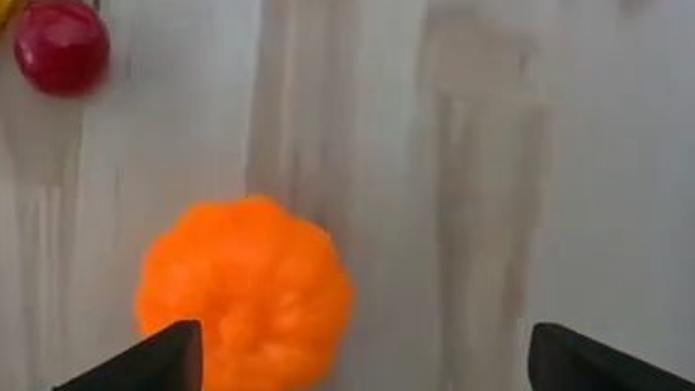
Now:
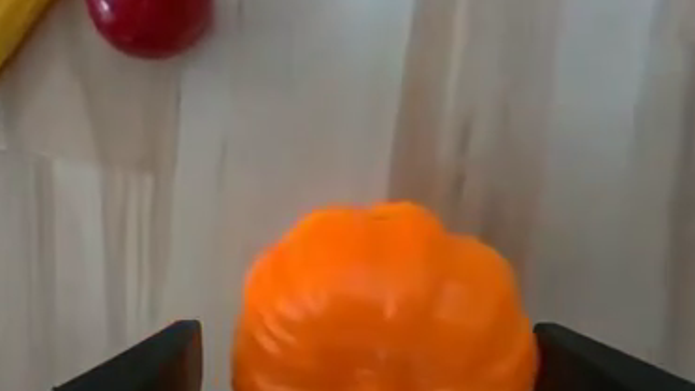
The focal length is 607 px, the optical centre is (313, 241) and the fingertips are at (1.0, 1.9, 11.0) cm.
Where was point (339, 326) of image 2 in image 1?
[218, 279]
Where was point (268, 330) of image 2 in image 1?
[167, 287]
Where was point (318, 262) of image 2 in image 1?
[199, 240]
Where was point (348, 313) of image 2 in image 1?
[223, 270]
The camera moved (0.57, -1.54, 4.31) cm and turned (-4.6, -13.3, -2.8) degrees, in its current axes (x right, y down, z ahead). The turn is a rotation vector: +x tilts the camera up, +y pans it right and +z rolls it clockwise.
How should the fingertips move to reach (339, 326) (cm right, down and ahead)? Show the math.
Match in image 1: (218, 279)
Lens distortion: small
Corrected for the turn = (218, 279) rotated by (4.6, 13.3, 2.8) degrees = (359, 229)
Disparity in y = 229 - 326 = -97 px
Pixels from centre = 229 - 241 = -12 px
Depth = (focal length * move down - pixels from centre * move ahead) / disparity = (607 * (-1.54) - (-12) * 4.31) / (-97) = (-934.78 - (-51.72)) / (-97) = -883.06 / (-97) = 9.1 cm
Right of the camera = (x - centre x) * depth / focal length = (339 - 313) * 9.1 / 607 = 0.4 cm
Down from the camera = (y - centre y) * depth / focal length = (326 - 241) * 9.1 / 607 = 1.3 cm
Offset = (right, down, depth) - fingertips = (0.4, 1.3, 9.1) - (1.0, 1.9, 11.0) = (-0.6, -0.6, -1.9) cm
Between the fingers? maybe
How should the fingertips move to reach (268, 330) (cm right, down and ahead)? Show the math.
Match in image 1: (167, 287)
Lens distortion: small
Corrected for the turn = (167, 287) rotated by (4.6, 13.3, 2.8) degrees = (310, 234)
Disparity in y = 234 - 330 = -96 px
Pixels from centre = 234 - 241 = -7 px
Depth = (focal length * move down - pixels from centre * move ahead) / disparity = (607 * (-1.54) - (-7) * 4.31) / (-96) = (-934.78 - (-30.17)) / (-96) = -904.61 / (-96) = 9.4 cm
Right of the camera = (x - centre x) * depth / focal length = (268 - 313) * 9.4 / 607 = -0.7 cm
Down from the camera = (y - centre y) * depth / focal length = (330 - 241) * 9.4 / 607 = 1.4 cm
Offset = (right, down, depth) - fingertips = (-0.7, 1.4, 9.4) - (1.0, 1.9, 11.0) = (-1.7, -0.5, -1.6) cm
Between the fingers? maybe
